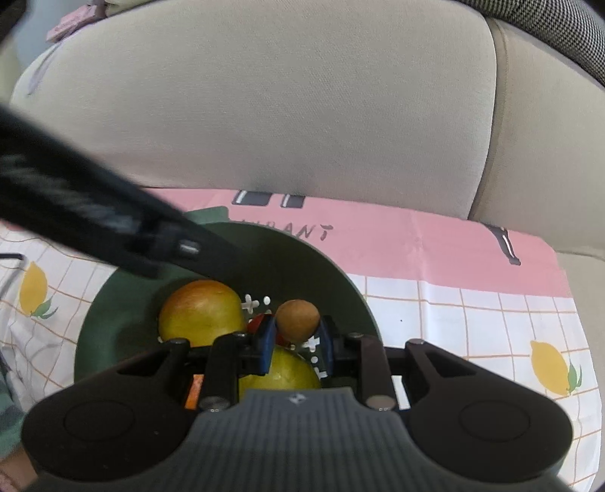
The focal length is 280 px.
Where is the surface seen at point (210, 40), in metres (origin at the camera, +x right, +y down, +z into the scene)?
(-0.104, -0.258, 0.258)

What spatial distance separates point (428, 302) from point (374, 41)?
0.919 ft

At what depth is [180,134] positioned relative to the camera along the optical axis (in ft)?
1.06

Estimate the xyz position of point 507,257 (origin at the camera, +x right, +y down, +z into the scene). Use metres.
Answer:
(0.246, 0.002, 0.268)

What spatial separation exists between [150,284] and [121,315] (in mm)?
34

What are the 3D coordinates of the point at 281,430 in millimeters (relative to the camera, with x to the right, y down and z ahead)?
(-3, 34, 49)

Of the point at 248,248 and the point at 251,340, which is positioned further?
the point at 248,248

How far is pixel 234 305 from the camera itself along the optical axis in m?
0.20

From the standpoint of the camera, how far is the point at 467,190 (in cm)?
30.7

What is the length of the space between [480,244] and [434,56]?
0.23 meters

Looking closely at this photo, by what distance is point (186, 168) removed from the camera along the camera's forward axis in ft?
1.14

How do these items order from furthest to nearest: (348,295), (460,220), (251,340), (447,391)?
1. (460,220)
2. (348,295)
3. (251,340)
4. (447,391)

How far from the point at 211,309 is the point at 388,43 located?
319 millimetres

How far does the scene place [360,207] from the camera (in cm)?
32.0

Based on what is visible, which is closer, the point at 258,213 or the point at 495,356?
the point at 495,356

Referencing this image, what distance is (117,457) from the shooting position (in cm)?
3.5

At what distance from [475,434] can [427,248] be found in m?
0.26

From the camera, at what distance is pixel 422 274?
0.26 meters

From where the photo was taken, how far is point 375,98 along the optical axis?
271 millimetres

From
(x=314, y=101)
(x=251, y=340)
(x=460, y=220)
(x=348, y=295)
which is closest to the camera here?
(x=251, y=340)

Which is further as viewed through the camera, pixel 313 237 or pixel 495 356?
pixel 313 237

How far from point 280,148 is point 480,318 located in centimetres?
28.2

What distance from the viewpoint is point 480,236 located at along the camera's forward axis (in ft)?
0.95
